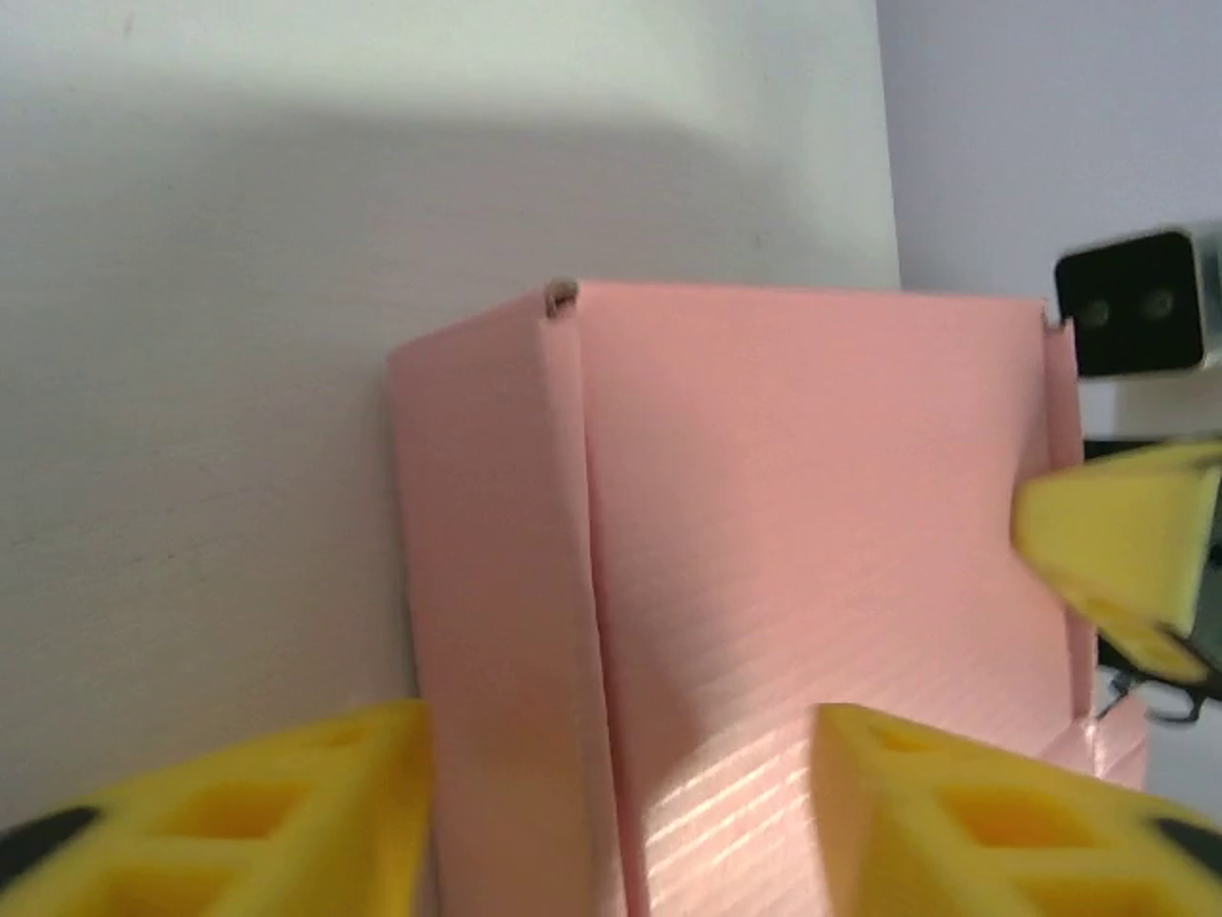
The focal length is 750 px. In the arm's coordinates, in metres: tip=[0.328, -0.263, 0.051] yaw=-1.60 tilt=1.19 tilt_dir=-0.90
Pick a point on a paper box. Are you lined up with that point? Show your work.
Paper box: pixel (821, 535)
Going straight down, the gripper lands at: (620, 736)
Error right in the image ≈ 0.025 m
Error up in the image ≈ 0.026 m
Image right, in the arm's axes = (cos(yaw), sin(yaw)) = (cos(-1.60), sin(-1.60)) = (-0.029, -1.000)
Image up, in the arm's axes = (-sin(yaw), cos(yaw)) = (1.000, -0.029)
Move = error right × image right + error up × image up = 0.025 × (-0.029, -1.000) + 0.026 × (1.000, -0.029) = (0.025, -0.026) m
Target = tip + move = (0.328, -0.263) + (0.025, -0.026) = (0.353, -0.289) m
Length of the move = √(0.025² + (-0.026)²) = 0.036 m
Lined up (within 0.02 m)? 0.036 ≥ 0.02, so no
